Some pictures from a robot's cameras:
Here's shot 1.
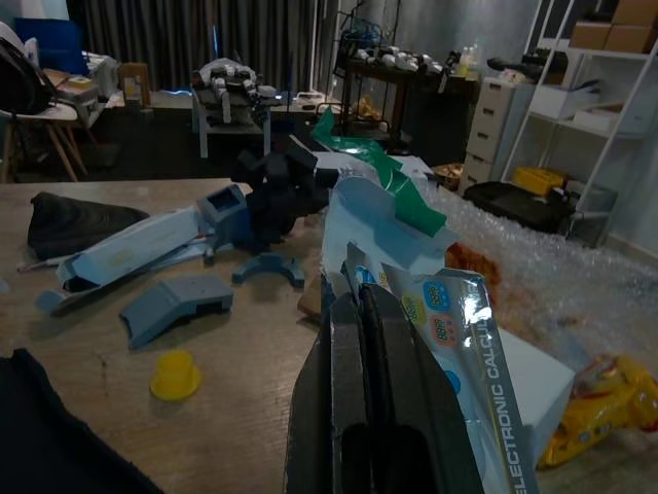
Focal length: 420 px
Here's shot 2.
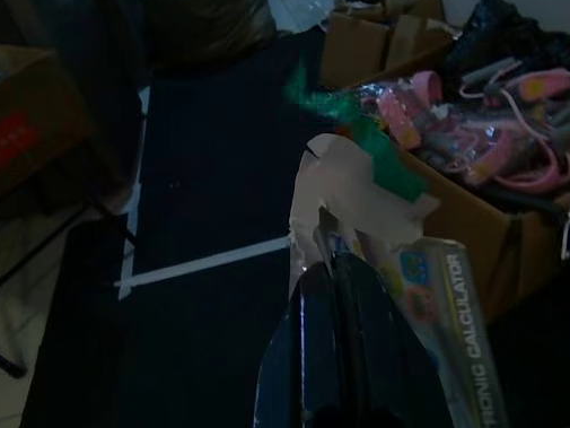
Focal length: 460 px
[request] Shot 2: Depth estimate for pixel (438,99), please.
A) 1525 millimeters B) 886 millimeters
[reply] B
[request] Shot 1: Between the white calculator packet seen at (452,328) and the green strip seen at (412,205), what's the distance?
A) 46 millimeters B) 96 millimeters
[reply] A
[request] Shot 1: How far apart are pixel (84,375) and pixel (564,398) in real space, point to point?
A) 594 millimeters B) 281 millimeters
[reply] B
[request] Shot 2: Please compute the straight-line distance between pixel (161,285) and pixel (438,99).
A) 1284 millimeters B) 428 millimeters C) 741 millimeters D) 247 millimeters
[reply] C
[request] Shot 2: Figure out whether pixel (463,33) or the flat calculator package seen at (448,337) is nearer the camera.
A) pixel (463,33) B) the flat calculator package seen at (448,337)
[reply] B
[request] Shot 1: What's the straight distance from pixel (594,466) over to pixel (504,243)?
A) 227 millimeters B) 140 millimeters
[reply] B
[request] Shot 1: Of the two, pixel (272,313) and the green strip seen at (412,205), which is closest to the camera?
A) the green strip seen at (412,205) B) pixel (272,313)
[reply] A
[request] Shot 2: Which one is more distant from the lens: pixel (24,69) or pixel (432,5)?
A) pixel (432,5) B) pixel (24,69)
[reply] A
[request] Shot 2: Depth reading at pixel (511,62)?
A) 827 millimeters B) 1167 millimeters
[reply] A
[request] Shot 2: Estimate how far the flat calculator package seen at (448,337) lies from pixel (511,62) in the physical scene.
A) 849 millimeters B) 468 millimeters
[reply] A
